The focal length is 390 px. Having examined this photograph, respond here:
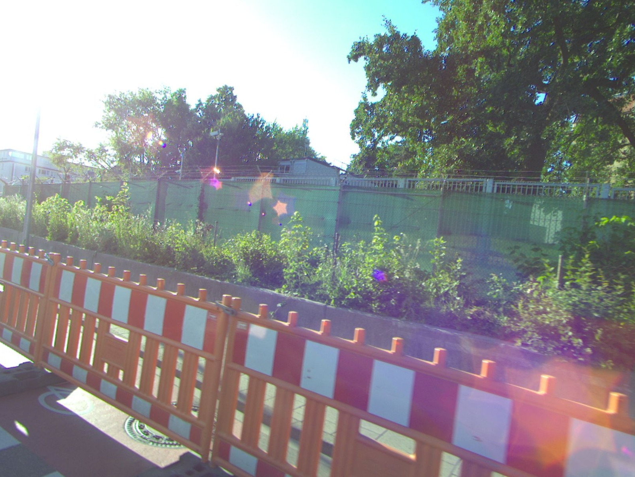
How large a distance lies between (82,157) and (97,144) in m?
9.18

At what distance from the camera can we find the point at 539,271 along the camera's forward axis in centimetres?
686

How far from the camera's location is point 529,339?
3891 mm

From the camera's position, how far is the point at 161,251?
26.1 ft

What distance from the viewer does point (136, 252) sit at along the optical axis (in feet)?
27.5

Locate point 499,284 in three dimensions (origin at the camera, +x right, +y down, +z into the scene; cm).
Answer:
(268, 65, 581)

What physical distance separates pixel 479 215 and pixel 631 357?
157 inches

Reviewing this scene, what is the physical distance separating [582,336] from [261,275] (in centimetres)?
483

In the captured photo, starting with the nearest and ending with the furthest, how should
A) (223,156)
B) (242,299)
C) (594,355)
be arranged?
(594,355), (242,299), (223,156)

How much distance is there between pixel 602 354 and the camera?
3632mm

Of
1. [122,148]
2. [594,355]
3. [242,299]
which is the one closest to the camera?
[594,355]

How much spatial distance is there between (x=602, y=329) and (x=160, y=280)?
22.3 feet

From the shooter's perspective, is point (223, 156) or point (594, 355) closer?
point (594, 355)

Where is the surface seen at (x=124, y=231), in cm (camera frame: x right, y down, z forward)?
(-442, -16, 891)

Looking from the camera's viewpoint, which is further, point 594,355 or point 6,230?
point 6,230

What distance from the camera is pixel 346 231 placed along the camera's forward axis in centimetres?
917

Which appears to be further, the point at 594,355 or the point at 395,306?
the point at 395,306

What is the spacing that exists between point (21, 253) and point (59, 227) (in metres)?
2.05

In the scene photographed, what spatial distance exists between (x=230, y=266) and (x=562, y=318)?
5.38 meters

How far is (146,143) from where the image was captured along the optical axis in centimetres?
5578

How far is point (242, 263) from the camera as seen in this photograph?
6454 millimetres

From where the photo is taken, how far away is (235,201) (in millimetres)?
11307

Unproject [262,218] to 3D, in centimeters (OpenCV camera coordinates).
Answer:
(-149, -50, 1063)
